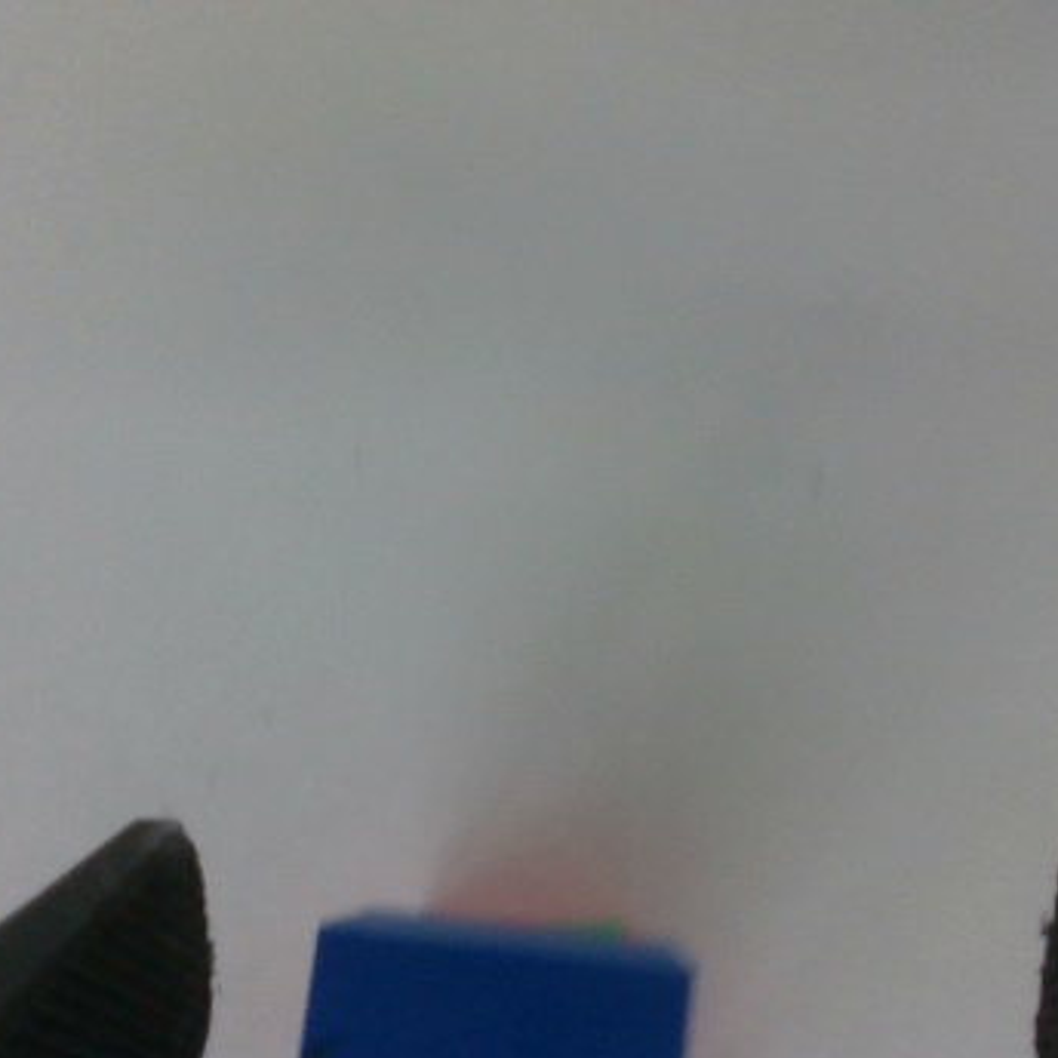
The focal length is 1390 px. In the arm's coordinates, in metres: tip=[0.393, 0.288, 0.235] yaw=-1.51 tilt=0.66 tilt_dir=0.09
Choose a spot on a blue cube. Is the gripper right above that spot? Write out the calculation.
Blue cube: at (496, 1007)
Spot straight below the gripper: (603, 966)
Offset right in the picture ~ -0.016 m
Offset up in the picture ~ -0.006 m
Picture right, in the arm's axes = (cos(yaw), sin(yaw)) = (cos(-1.51), sin(-1.51)) = (0.061, -0.998)
Picture up, in the arm's axes = (-sin(yaw), cos(yaw)) = (0.998, 0.061)
Move = offset right * picture right + offset up * picture up = -0.016 * (0.061, -0.998) + (-0.006) * (0.998, 0.061) = (-0.007, 0.016) m
Target = tip + move = (0.393, 0.288) + (-0.007, 0.016) = (0.386, 0.304) m
Distance to move = sqrt((-0.007)**2 + 0.016**2) = 0.017 m
Lined up (within 0.02 m)? 0.017 < 0.02, so yes
